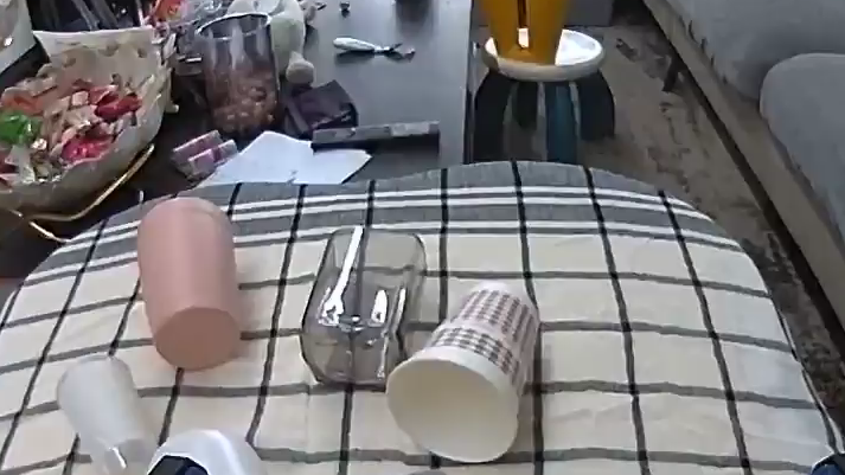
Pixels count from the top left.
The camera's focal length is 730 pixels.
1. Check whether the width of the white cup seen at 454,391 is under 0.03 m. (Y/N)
N.
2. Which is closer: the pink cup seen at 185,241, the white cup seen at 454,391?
The white cup is nearer the lens.
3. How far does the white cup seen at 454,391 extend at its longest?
Looks like 10 cm.
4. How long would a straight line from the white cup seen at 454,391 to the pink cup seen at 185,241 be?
Around 22 cm.
